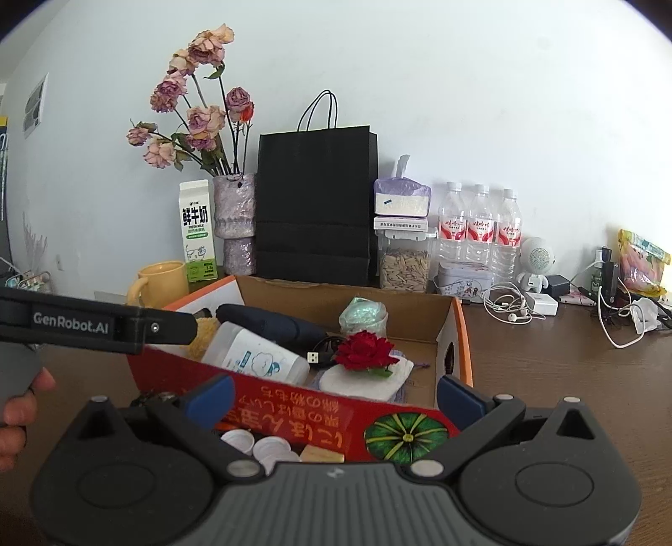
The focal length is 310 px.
Work out how long the red rose at [362, 351] is. (Unit: cm) Answer in a sentence.
I make the red rose at [362, 351] about 5.6 cm.

Estimate the distance that separates the red rose at [362, 351] and the orange-rimmed cardboard box at [425, 325]. (Unit: cm) Tell me briefly.
Somewhere around 15.0 cm.

